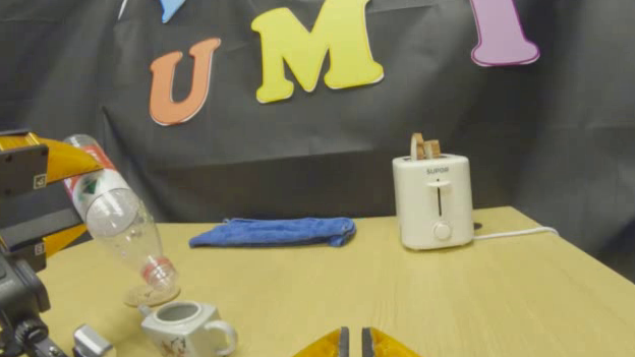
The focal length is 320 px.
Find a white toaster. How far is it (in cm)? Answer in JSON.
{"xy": [431, 180], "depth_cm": 49.5}
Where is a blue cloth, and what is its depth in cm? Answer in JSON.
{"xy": [241, 233], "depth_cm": 65.1}
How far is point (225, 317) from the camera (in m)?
0.330
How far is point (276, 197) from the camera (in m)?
0.826
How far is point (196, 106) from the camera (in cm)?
87.6
